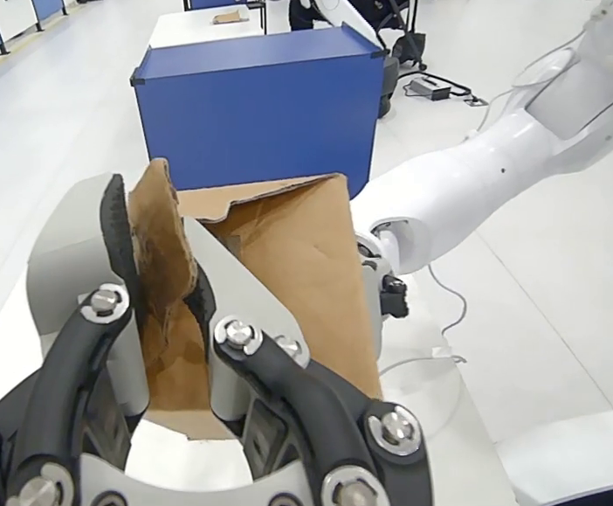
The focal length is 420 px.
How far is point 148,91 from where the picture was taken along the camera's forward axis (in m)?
0.973

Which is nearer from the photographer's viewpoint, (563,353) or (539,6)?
(563,353)

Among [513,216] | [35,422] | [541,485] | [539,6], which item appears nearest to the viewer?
[35,422]

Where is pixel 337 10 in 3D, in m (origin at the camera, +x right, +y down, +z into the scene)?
(0.182, -1.317, 2.276)

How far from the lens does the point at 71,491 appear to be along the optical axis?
5.8cm

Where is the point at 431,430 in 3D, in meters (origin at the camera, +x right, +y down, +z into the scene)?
(0.122, 0.176, 0.467)

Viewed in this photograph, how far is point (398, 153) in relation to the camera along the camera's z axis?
91.81 inches

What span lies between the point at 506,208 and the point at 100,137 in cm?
228.7

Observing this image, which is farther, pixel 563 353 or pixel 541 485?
pixel 563 353

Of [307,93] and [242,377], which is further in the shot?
[307,93]

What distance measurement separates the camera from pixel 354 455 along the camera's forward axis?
7.5 centimetres

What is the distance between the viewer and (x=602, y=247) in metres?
1.808

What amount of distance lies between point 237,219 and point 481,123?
8.994 feet

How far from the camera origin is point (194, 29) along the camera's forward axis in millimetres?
2102

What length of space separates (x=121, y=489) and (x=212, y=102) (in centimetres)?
107.6

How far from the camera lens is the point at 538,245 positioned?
180.1 cm

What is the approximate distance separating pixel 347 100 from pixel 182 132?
1.426ft

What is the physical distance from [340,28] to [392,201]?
1.043 m

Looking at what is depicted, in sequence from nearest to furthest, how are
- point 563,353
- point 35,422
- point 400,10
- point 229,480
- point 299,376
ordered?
point 35,422 → point 299,376 → point 229,480 → point 563,353 → point 400,10

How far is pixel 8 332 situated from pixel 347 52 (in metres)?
0.967

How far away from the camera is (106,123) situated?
265.5 centimetres

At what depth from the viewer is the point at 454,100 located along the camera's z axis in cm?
288.8

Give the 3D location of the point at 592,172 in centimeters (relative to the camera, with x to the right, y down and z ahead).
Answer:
(131.6, -38.0, 223.8)
